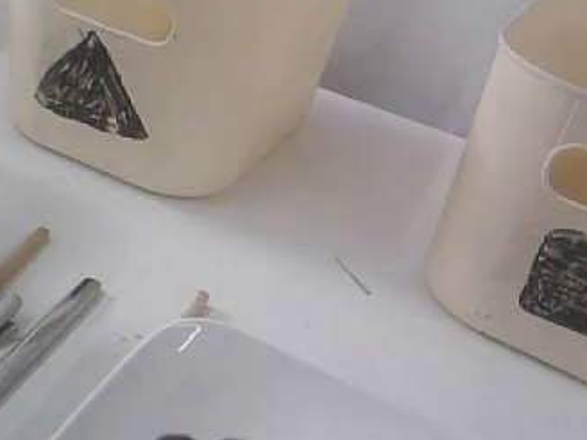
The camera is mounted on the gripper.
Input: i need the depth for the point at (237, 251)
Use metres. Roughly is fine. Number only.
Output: 0.50
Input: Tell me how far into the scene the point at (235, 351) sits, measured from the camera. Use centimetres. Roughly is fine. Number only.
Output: 41
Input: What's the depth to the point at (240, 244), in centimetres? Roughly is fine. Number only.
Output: 51
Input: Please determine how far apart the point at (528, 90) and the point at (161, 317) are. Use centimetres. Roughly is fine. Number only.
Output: 21
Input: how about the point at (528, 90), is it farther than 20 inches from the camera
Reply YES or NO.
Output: NO.
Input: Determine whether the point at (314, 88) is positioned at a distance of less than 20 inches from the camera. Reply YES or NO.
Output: NO.
